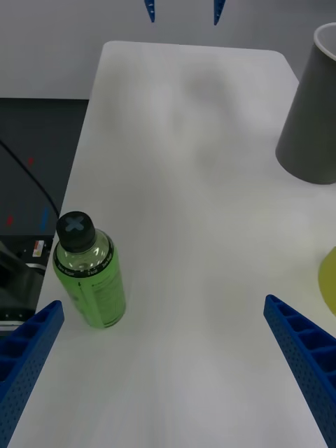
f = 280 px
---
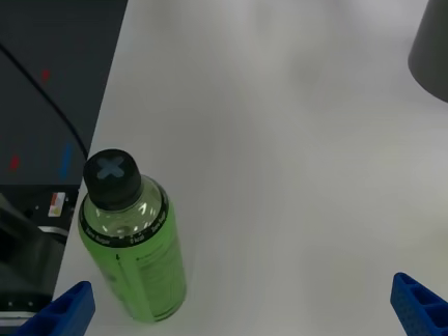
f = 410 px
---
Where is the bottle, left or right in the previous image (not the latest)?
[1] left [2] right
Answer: 1
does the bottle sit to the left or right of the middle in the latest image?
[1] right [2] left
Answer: 2
